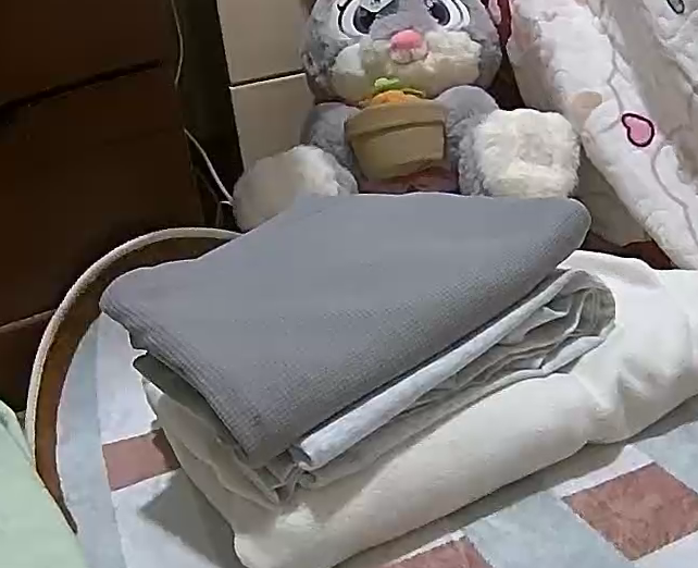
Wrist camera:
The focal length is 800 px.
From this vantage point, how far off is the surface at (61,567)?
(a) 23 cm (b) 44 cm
(b) 44 cm
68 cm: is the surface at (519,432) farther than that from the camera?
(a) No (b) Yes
(a) No
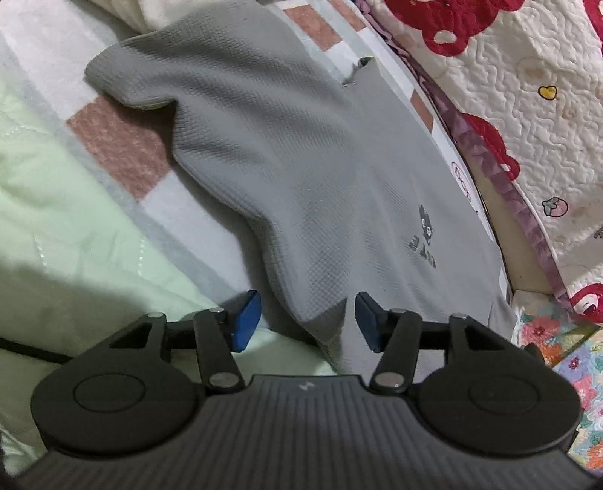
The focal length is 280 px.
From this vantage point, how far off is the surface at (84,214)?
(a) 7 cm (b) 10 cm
(b) 10 cm
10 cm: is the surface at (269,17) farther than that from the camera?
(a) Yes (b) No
(a) Yes
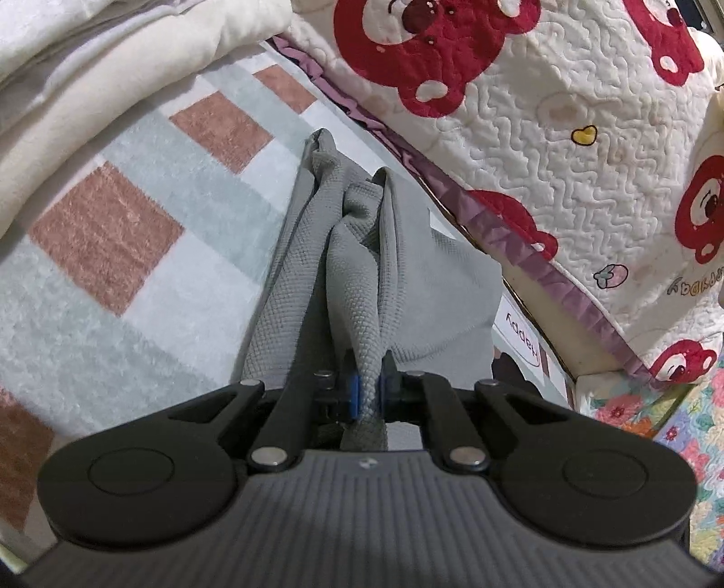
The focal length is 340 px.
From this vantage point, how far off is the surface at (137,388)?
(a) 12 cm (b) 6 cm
(a) 12 cm
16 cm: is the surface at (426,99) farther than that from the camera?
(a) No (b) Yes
(b) Yes
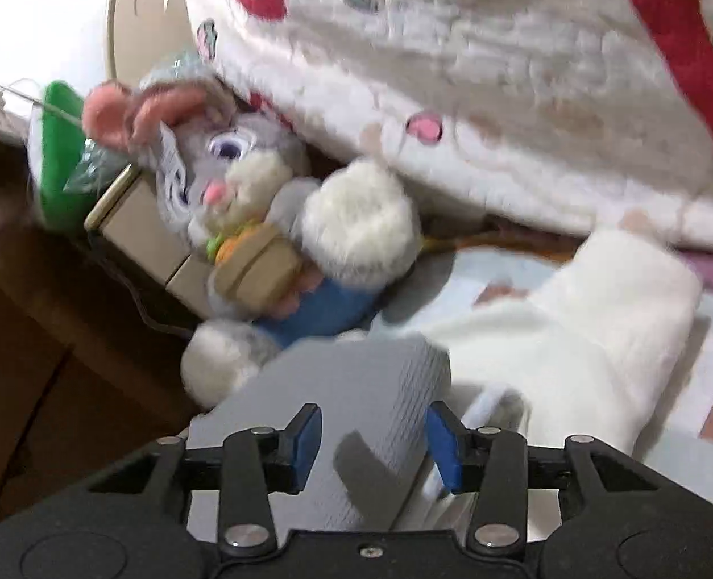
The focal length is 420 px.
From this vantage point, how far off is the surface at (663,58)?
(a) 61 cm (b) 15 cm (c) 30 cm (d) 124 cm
(b) 15 cm
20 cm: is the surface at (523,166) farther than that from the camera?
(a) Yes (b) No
(a) Yes
